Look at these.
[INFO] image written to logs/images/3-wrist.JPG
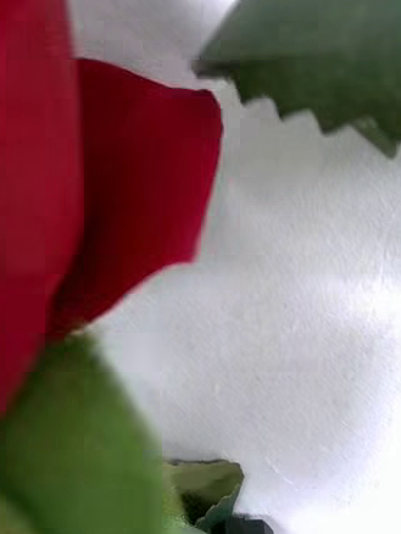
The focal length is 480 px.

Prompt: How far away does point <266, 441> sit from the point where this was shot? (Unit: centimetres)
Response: Around 9.2 centimetres.

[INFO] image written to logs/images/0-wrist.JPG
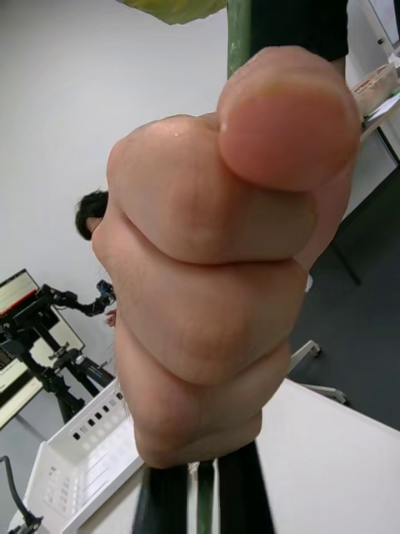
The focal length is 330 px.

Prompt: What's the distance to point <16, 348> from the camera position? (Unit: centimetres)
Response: 101.4 centimetres from the camera.

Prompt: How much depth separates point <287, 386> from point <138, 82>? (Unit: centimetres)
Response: 166.8 centimetres farther.

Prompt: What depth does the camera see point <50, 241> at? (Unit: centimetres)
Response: Roughly 213.1 centimetres.

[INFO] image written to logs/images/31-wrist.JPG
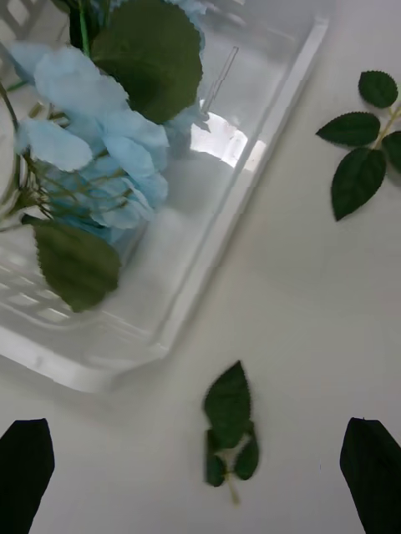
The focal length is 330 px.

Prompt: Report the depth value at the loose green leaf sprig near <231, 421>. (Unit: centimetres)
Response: Depth: 29.0 centimetres.

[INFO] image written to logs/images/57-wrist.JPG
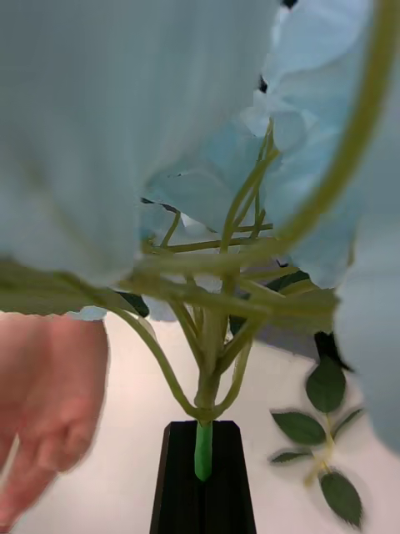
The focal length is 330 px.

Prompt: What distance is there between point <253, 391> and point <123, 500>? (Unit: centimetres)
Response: It comes to 18.8 centimetres.

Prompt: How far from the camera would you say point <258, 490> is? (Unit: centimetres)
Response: Somewhere near 32.3 centimetres.

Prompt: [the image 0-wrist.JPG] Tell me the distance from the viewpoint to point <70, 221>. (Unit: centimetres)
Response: Estimated at 216.9 centimetres.

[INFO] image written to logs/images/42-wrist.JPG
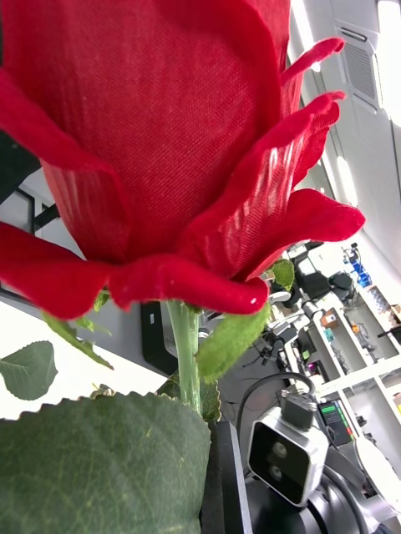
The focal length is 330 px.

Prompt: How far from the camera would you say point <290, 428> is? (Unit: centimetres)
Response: Approximately 20.4 centimetres.

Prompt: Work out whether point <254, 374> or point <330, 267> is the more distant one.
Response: Point <254, 374> sits farther back.

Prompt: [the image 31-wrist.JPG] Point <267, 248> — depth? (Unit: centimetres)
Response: The camera is 31.3 centimetres from point <267, 248>.

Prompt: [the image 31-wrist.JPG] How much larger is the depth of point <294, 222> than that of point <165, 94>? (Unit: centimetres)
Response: Around 8.3 centimetres, I think.

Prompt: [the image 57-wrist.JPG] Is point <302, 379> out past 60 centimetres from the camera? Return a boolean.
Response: false

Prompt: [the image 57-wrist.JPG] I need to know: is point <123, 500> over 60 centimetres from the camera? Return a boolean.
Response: false

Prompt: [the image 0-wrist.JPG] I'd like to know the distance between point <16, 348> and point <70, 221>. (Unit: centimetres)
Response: Best guess: 131.3 centimetres.

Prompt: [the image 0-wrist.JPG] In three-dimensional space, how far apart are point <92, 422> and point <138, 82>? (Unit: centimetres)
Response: It comes to 221.7 centimetres.

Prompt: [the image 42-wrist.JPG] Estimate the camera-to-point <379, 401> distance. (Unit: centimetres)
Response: It's about 502.6 centimetres away.

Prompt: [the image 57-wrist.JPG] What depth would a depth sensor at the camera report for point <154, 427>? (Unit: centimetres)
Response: 40.3 centimetres from the camera.

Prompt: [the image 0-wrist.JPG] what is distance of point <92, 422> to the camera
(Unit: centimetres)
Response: 89.1 centimetres or so.

